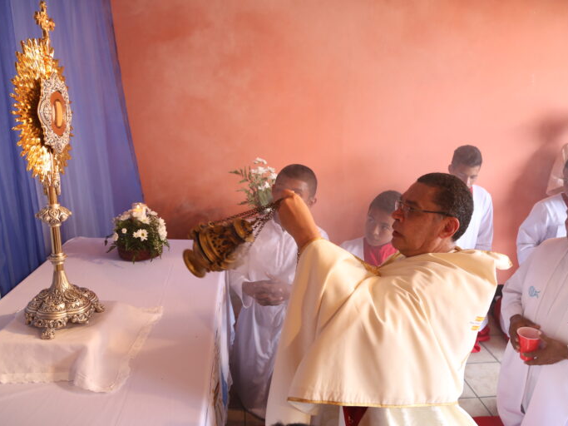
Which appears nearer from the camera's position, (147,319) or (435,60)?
(147,319)

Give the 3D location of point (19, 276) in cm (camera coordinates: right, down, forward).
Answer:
(-154, 37, 275)

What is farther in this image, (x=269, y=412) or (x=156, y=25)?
(x=156, y=25)

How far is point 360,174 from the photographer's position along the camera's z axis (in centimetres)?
491

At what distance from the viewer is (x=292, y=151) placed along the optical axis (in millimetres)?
4708

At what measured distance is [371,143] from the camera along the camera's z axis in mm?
4865

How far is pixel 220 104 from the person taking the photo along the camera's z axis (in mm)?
4473

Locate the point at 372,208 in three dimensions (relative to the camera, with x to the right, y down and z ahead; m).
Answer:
(0.77, -0.04, 4.10)

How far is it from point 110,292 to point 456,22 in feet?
13.5

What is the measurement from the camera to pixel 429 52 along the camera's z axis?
473cm

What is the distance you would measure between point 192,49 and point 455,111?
107 inches

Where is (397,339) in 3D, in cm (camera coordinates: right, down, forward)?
(36, 40, 150)

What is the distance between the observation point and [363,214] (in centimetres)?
500

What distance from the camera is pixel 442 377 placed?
1.53 meters

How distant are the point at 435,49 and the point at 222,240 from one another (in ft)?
12.9

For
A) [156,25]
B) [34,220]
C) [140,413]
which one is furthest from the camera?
[156,25]

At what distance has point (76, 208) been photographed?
3.59m

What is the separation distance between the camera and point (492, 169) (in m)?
5.19

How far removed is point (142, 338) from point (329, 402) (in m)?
1.03

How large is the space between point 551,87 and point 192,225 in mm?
4044

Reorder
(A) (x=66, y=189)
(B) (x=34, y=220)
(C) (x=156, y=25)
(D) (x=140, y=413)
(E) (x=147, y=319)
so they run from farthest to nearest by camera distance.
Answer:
(C) (x=156, y=25) > (A) (x=66, y=189) > (B) (x=34, y=220) > (E) (x=147, y=319) > (D) (x=140, y=413)

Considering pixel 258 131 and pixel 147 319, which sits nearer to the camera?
pixel 147 319

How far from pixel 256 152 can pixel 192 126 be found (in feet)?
2.16
